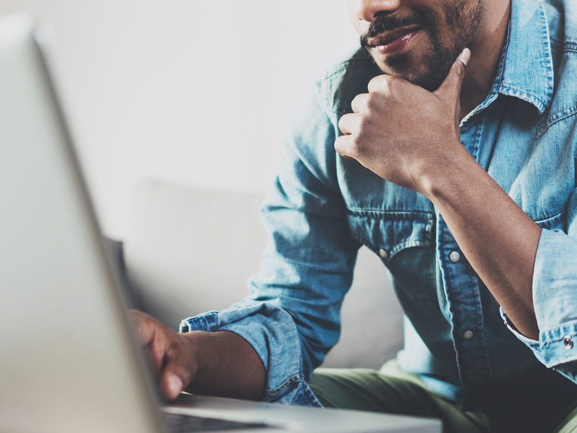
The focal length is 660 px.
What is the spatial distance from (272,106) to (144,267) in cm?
98

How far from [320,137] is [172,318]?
2.24 feet

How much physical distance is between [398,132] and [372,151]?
43mm

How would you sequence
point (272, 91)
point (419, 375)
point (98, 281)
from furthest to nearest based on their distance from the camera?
point (272, 91), point (419, 375), point (98, 281)

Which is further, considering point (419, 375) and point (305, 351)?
point (419, 375)

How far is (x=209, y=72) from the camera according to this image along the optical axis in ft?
7.82

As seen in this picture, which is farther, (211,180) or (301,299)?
(211,180)

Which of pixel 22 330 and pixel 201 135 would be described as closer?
pixel 22 330

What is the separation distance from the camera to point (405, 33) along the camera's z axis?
92 cm

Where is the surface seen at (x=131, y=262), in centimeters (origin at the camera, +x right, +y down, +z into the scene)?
(-37, 11, 158)

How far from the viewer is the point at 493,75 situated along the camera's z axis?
3.19ft

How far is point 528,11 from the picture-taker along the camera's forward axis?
0.95m

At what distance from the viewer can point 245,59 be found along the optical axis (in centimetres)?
236

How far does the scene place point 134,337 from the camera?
1.18ft

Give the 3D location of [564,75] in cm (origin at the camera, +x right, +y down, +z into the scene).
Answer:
(37, -19, 86)

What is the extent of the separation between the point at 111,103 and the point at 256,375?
179 cm

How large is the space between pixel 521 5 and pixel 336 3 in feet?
4.45

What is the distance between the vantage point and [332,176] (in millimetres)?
1035

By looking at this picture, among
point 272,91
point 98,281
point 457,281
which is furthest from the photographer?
point 272,91

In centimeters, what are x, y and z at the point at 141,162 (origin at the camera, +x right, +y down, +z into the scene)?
(-53, -19, 244)

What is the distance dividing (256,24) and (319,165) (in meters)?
1.44

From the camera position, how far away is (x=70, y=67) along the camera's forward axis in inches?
95.2

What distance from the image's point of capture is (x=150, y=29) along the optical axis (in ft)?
7.85
